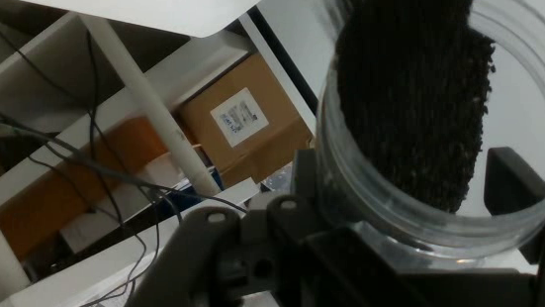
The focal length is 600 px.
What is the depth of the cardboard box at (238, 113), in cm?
129.1
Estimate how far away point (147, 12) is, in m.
0.591
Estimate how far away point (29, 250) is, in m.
1.213
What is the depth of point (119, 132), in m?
1.179
